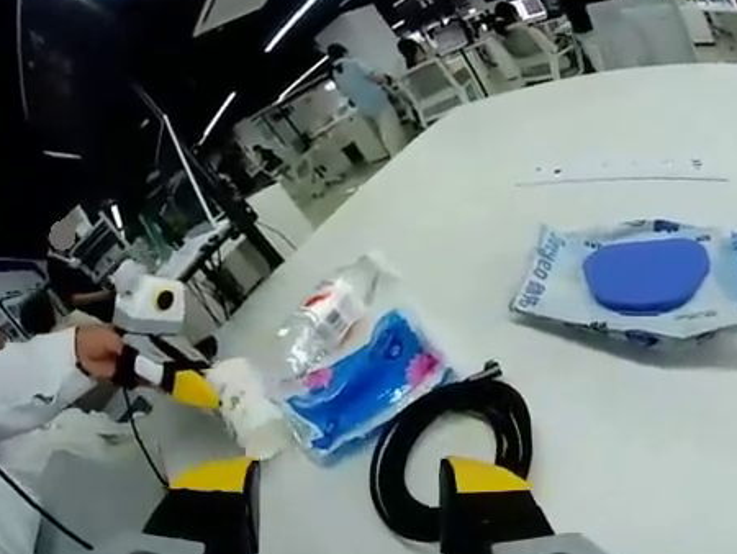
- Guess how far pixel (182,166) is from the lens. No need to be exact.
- 22 inches.
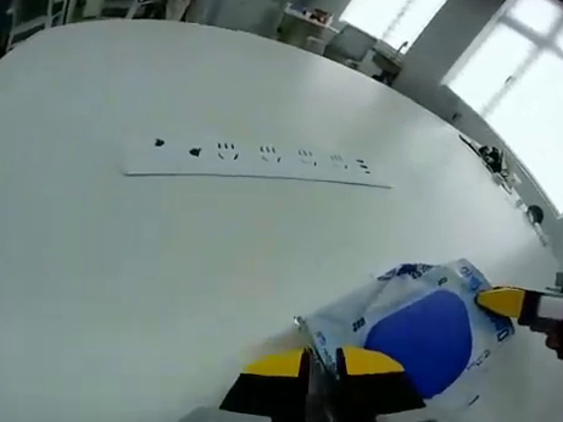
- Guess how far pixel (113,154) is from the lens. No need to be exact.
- 7 inches.
